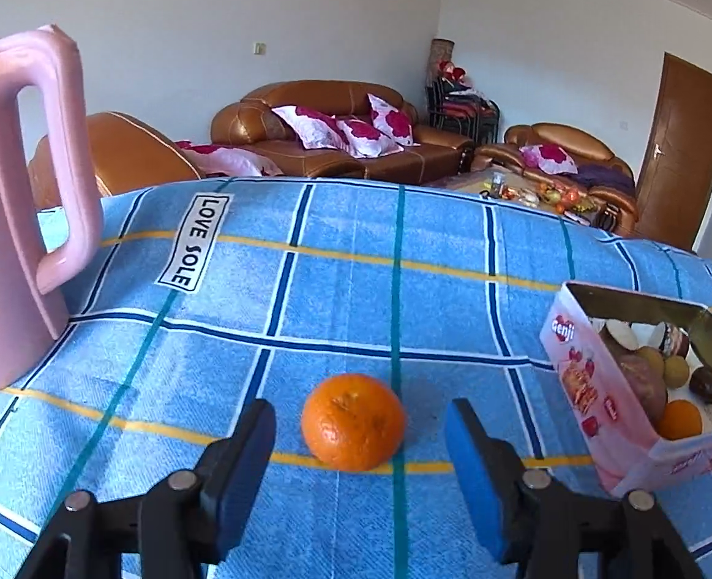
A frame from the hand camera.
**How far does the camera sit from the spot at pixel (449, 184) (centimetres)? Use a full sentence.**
The camera sees the spot at pixel (449, 184) at a depth of 178.3 cm.

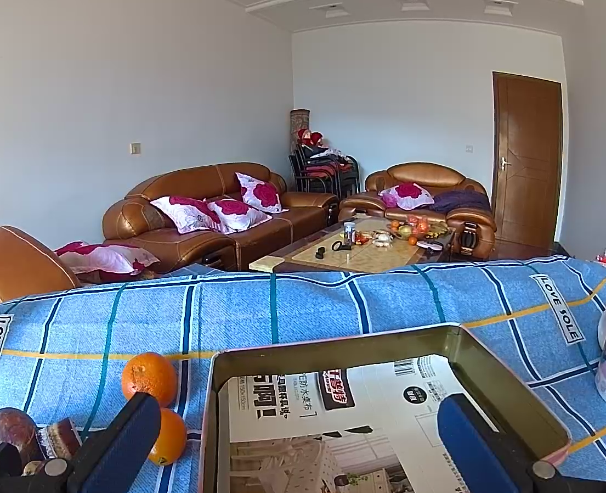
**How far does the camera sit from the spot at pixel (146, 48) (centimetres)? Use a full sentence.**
The camera sees the spot at pixel (146, 48) at a depth of 231.6 cm.

